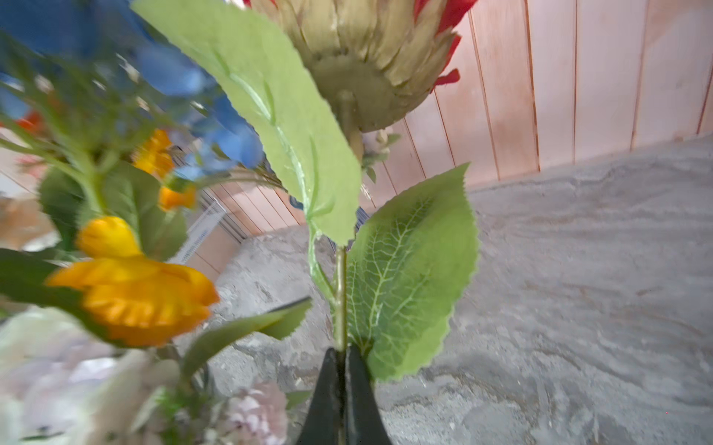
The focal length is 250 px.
Could you figure out which of the spot at [52, 376] and the spot at [475, 172] is farther away?

the spot at [475, 172]

Could you figure out which of the spot at [619, 174] and the spot at [503, 424] is farther away?

the spot at [619, 174]

Could you figure out which of the spot at [59, 404] and the spot at [488, 101] is farther away?

the spot at [488, 101]

Give the depth of the spot at [496, 170] relative to the camera. No need to be exact.

495 millimeters

Measure the spot at [503, 424] to the spot at [59, 404], straight line. No need to be exact.

359 millimeters

Find the distance between the spot at [496, 170] and the spot at [488, 101]. No need to be exact.

132 millimeters

